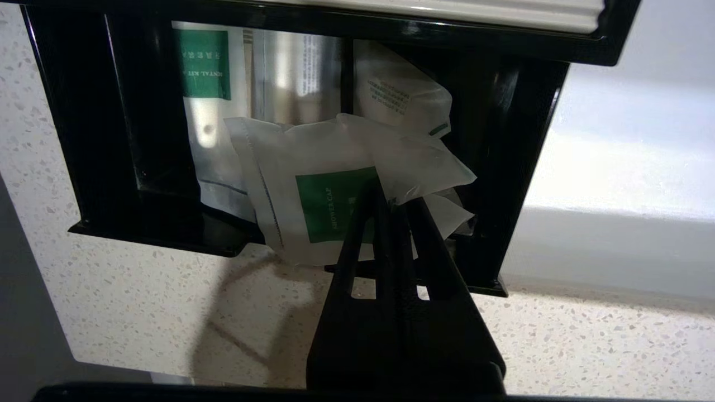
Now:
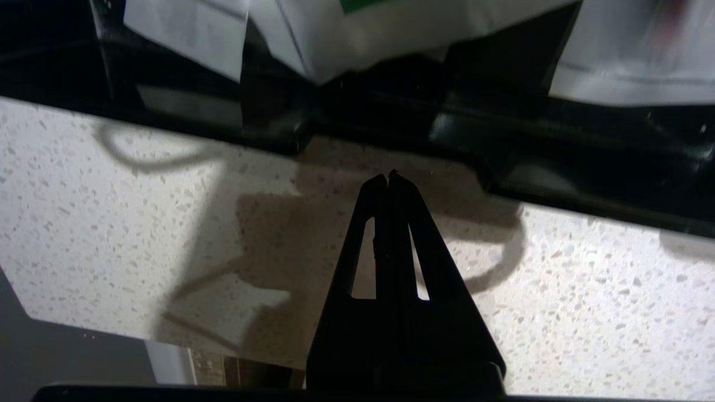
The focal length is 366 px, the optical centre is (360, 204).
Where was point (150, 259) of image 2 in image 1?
[164, 311]
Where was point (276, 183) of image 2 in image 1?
[243, 258]
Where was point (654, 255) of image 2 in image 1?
hidden
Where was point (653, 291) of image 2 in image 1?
[496, 314]
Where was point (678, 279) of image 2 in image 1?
[508, 305]
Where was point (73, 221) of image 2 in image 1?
[113, 288]
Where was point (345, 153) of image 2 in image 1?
hidden
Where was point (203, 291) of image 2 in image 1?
[200, 332]
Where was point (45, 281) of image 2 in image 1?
[90, 331]
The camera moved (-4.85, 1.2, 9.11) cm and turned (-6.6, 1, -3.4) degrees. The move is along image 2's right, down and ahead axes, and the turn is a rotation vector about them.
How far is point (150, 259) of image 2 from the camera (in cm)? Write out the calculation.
In image 1: (164, 311)
Lens distortion: small
With the camera's turn undone = (164, 311) rotated by (6.6, -1, 3.4) degrees = (156, 256)
Parallax in x = 156 - 150 = 6 px, too small to triangulate
Estimated depth: about 18.9 cm
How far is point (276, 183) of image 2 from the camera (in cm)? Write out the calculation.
In image 1: (243, 258)
Lens distortion: small
With the camera's turn undone = (243, 258) rotated by (6.6, -1, 3.4) degrees = (235, 208)
Parallax in x = 235 - 276 = -41 px
Pixels from centre = 235 - 360 = -125 px
Depth = (focal length * move right - pixels from centre * move ahead) / parallax = (366 * (-4.85) - (-125) * 9.11) / (-41) = (-1775.1 - (-1138.75)) / (-41) = -636.35 / (-41) = 15.5 cm
